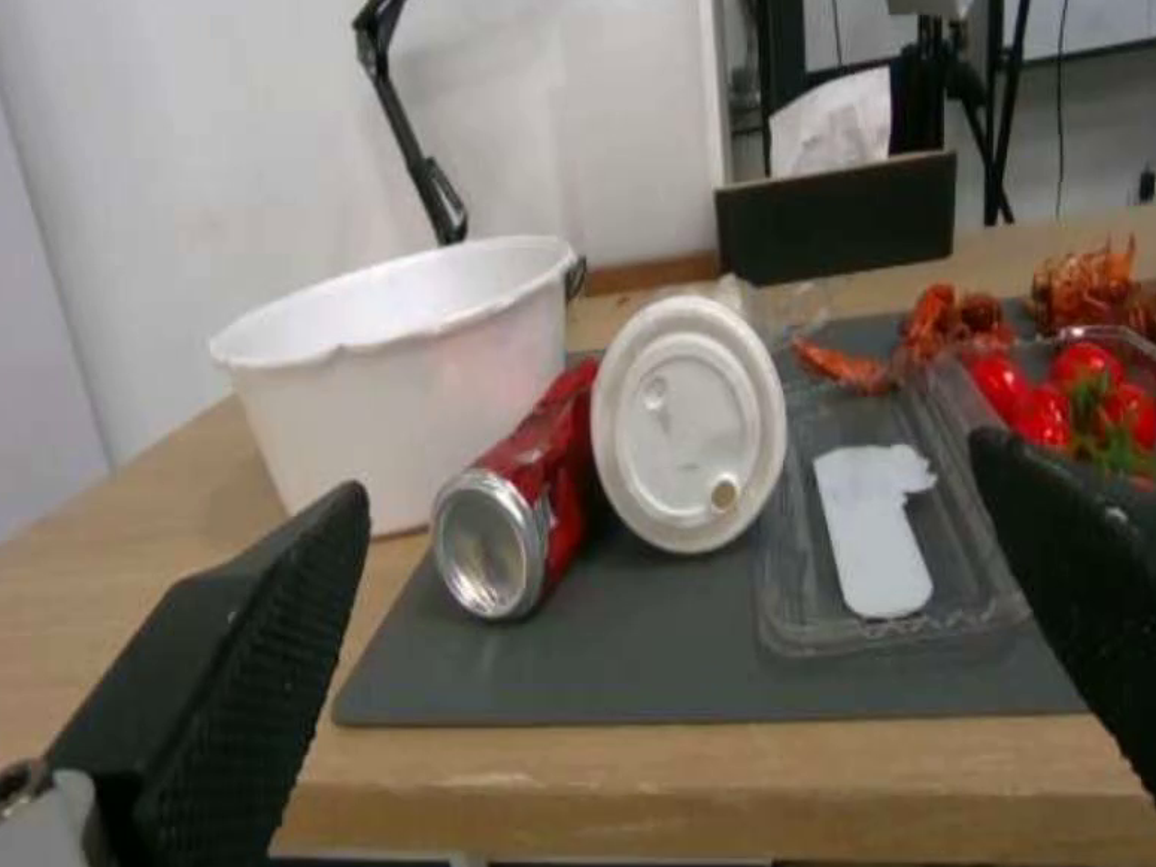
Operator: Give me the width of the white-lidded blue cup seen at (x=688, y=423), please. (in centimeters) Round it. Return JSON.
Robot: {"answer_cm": 9}
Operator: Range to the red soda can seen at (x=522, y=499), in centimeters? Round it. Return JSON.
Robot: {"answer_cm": 31}
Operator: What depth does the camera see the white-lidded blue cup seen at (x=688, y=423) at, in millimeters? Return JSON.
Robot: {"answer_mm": 330}
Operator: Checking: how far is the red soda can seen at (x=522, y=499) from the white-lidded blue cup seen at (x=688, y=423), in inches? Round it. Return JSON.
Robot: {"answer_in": 3}
